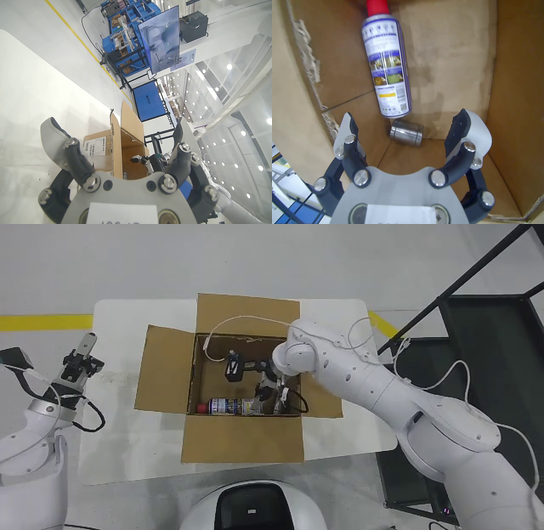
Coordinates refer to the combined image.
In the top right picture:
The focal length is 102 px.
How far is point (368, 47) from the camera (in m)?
0.152
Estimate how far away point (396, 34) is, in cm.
14.6
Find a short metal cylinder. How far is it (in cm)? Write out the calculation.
Location: (407, 135)
Endpoints: (390, 128), (422, 136)
Apparent span = √((422 - 390)² + (136 - 128)²) = 33 px
Actual span ≈ 7.0 cm
Distance = focal length · actual span / apparent span = 102 · 7.0 / 33 = 21.6 cm
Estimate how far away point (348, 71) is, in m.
0.140
